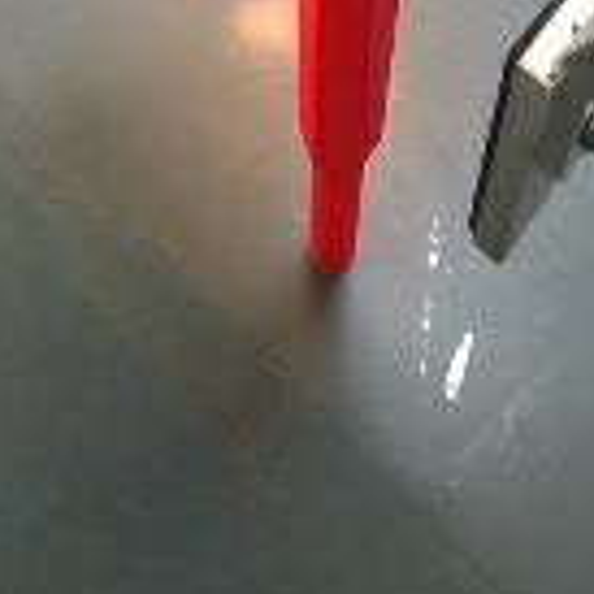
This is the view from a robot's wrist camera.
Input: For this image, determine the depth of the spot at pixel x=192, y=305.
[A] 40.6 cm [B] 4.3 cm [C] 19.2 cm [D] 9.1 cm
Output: C
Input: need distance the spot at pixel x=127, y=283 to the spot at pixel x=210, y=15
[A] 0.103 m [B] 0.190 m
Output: A
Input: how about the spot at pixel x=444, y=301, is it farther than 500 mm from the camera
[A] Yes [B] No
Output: B
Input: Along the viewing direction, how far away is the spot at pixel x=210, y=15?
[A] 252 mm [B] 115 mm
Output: A
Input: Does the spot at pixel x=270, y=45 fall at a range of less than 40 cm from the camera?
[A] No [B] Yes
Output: B
